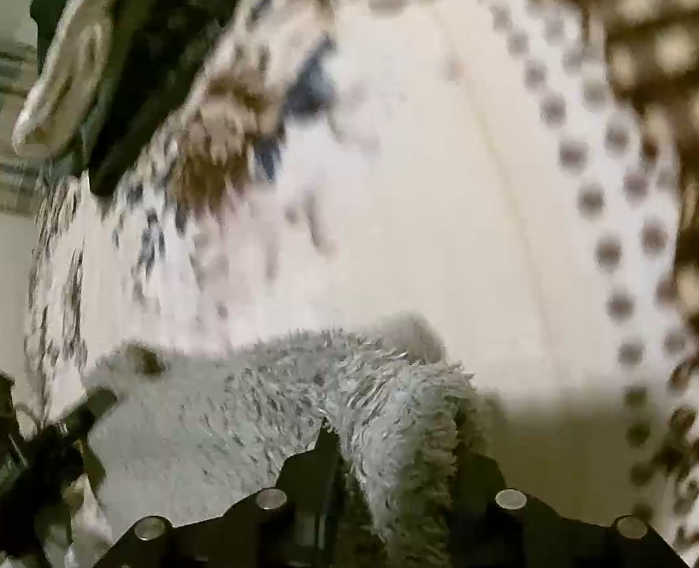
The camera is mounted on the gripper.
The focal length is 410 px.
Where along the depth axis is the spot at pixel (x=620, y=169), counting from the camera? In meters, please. 0.136m
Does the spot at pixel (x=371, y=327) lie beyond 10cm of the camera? yes
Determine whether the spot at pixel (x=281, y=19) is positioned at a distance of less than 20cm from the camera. no
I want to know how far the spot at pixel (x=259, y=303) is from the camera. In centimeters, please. 25.9cm
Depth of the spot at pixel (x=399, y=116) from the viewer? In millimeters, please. 203mm
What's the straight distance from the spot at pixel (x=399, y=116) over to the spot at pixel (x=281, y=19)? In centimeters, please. 17.5cm
